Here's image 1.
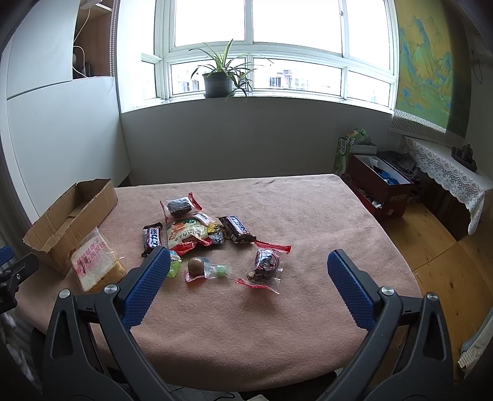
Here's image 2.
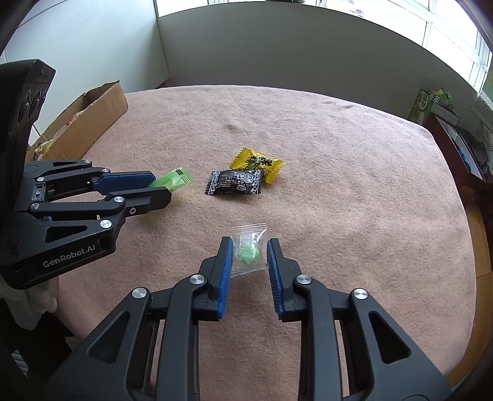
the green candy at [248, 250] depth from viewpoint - 0.125 meters
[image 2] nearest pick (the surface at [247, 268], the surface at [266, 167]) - The surface at [247, 268]
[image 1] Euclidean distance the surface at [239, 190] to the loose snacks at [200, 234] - 0.167 meters
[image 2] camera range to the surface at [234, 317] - 0.109 meters
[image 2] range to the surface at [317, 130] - 0.218 meters
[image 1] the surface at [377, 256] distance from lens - 0.251 meters
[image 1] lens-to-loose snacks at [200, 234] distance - 0.309 meters
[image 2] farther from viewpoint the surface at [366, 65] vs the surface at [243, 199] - The surface at [366, 65]
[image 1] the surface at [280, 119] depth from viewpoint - 0.832 meters
